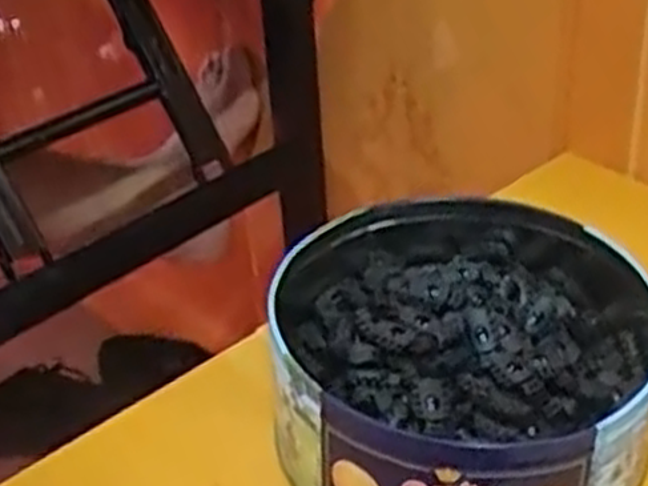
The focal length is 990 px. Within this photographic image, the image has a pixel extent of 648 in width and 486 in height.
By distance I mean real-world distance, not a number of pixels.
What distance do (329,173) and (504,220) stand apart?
31.9cm

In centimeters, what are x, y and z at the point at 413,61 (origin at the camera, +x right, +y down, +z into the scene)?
(7.5, -15.2, 82.1)

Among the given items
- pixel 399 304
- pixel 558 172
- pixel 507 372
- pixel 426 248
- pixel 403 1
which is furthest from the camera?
pixel 403 1

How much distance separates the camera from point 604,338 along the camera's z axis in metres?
0.505

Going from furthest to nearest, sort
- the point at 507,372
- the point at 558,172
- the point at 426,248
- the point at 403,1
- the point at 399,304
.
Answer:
the point at 403,1 → the point at 558,172 → the point at 426,248 → the point at 399,304 → the point at 507,372

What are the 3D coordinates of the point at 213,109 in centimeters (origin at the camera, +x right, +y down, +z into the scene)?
(-10.2, -12.4, 93.4)

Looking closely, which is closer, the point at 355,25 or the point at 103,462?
the point at 103,462

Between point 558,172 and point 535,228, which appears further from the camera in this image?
point 558,172

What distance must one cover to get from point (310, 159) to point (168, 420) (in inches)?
15.03

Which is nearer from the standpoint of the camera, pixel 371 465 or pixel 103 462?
pixel 371 465

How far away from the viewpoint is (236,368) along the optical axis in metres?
0.535

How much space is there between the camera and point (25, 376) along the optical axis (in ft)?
4.165

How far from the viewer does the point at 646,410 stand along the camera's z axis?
1.363ft

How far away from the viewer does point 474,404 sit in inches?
17.12

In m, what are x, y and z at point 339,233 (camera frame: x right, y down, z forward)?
(0.009, -0.005, 0.534)

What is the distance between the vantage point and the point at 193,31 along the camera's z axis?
3.413 ft

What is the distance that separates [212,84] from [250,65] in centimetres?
5.7

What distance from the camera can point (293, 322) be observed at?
52.3 cm

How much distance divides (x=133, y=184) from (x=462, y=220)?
1.431ft

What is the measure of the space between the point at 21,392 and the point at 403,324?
915 mm

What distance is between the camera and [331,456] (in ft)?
1.397

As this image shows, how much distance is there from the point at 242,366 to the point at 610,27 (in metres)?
0.349

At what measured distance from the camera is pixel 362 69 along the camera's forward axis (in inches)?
32.77
